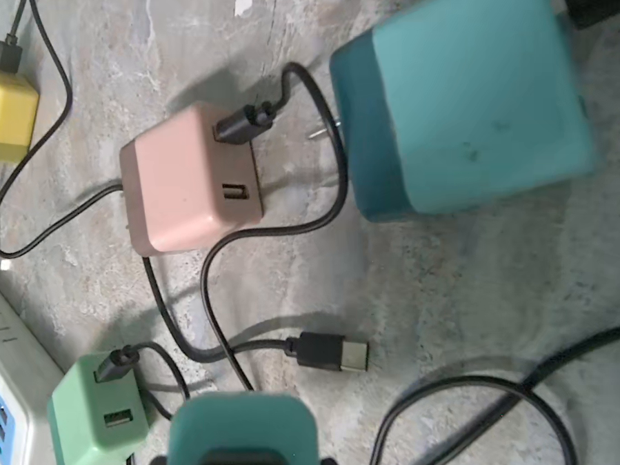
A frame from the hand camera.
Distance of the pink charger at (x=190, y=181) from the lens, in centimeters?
14.5 centimeters
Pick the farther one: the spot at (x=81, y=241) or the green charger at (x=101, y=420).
the spot at (x=81, y=241)
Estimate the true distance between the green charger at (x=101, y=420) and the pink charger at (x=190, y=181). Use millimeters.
105 millimeters
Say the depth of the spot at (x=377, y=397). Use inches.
5.5 inches
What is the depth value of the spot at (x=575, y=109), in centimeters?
8.8 centimeters
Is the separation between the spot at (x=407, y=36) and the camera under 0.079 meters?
no
